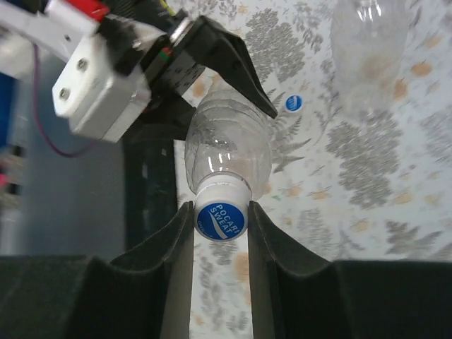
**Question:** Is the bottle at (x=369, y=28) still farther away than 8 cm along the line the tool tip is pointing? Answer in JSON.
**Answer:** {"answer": true}

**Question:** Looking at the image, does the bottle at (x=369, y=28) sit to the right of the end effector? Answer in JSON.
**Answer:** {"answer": true}

